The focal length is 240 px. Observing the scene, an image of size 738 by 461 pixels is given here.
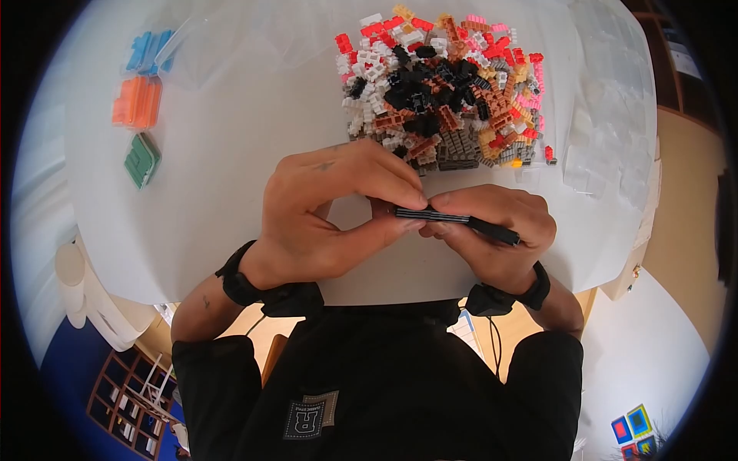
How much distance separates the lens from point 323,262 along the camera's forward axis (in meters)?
0.130

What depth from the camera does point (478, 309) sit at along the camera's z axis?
0.218 m

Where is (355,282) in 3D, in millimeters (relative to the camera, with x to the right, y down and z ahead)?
(-17, 54, 233)

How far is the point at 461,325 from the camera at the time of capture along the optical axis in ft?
4.456

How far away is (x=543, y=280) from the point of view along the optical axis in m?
0.184

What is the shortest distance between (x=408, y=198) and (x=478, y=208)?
1.58 inches

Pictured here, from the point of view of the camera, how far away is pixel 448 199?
125 mm

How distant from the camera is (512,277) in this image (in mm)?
153

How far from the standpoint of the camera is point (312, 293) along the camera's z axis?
197 mm

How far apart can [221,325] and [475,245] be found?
26.0 cm

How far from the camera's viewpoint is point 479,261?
0.147 meters

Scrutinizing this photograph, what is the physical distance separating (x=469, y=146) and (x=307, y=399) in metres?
0.299

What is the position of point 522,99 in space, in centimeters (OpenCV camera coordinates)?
(12.2, -10.5, 14.1)

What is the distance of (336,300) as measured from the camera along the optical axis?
0.232 meters

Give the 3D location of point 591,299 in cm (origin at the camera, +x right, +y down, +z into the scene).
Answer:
(210.0, 67.7, 143.7)
